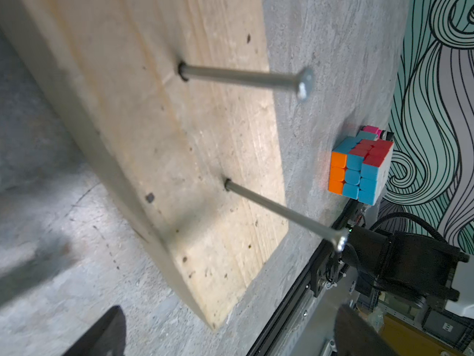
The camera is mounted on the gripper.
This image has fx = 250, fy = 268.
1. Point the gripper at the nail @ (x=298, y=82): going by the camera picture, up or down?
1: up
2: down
1
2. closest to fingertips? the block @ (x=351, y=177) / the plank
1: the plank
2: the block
1
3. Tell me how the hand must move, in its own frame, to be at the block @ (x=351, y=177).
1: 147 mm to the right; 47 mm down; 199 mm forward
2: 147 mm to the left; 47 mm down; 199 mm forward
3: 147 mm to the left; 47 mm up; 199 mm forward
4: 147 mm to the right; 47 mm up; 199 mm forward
1
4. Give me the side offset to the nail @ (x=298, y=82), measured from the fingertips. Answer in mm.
14 mm to the right
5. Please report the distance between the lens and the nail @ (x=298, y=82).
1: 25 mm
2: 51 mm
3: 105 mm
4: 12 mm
2
